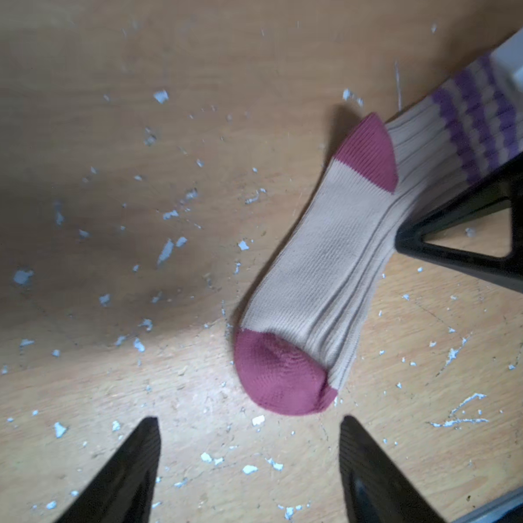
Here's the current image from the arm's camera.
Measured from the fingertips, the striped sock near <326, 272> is 12.0 centimetres away.
